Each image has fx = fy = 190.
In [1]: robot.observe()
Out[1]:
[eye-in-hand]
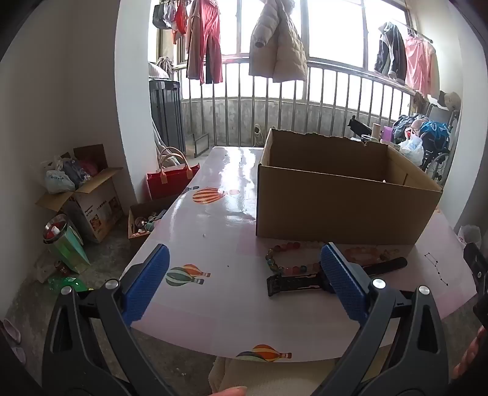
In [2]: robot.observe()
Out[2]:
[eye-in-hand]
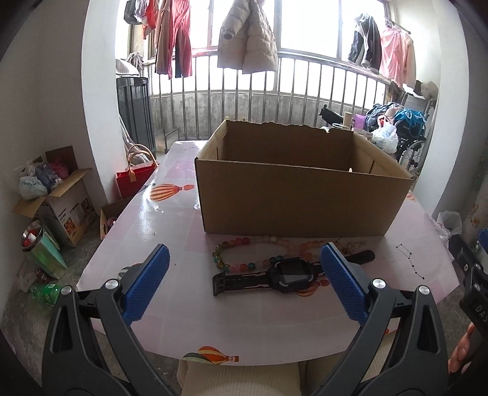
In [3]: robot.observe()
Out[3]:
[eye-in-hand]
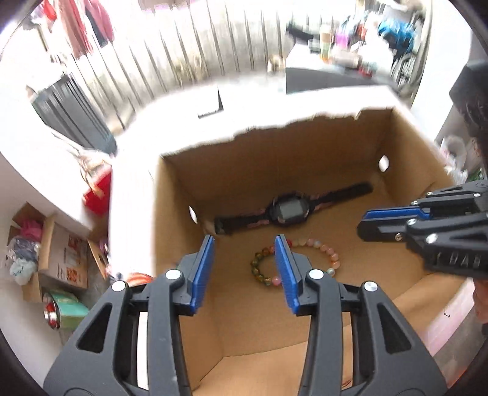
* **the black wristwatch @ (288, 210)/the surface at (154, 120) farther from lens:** surface at (154, 120)
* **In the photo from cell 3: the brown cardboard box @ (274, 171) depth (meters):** 0.250
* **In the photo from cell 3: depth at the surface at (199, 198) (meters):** 0.265
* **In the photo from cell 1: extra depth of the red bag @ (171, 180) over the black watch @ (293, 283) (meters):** 0.814
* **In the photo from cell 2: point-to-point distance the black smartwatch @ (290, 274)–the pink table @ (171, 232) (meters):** 0.182
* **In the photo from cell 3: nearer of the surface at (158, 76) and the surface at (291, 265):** surface at (291, 265)
